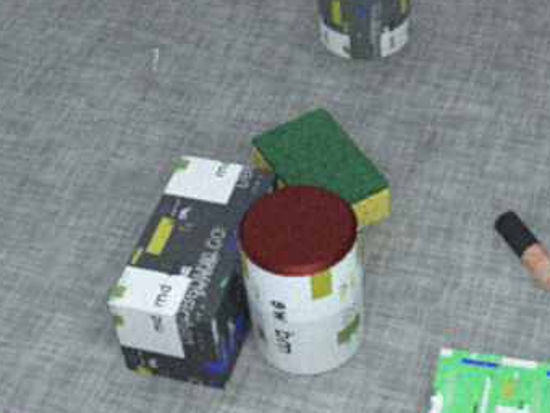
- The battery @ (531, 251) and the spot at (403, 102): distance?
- The direct distance between the battery @ (531, 251) and the spot at (403, 102) works out to 19.2 cm.
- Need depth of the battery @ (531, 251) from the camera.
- Seen from the camera, the battery @ (531, 251) lies at a depth of 83.4 cm.
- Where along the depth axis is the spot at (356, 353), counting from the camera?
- The camera sees the spot at (356, 353) at a depth of 81.2 cm.
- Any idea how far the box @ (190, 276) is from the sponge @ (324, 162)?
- A string stretched from the box @ (190, 276) to the sponge @ (324, 162) would measure 15.9 cm.
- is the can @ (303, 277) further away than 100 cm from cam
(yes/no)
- No.
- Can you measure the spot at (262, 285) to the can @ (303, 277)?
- A string stretched from the spot at (262, 285) to the can @ (303, 277) would measure 3.1 cm.
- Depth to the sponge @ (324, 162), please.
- The picture puts the sponge @ (324, 162) at a depth of 88.4 cm.
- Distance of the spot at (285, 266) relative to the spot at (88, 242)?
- A straight line from the spot at (88, 242) to the spot at (285, 266) would be 22.5 cm long.
